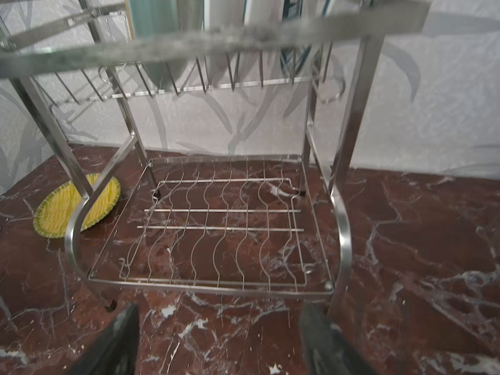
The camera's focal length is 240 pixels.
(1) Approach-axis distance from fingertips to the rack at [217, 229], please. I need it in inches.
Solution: Around 11.7 inches to go.
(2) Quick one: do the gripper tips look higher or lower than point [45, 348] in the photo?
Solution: The gripper tips are higher in the photo.
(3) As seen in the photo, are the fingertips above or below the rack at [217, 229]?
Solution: The fingertips appear below the rack at [217, 229] in the photo.
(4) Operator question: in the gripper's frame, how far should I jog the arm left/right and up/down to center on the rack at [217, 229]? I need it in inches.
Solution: It's 0.2 inches right and 7.7 inches down.
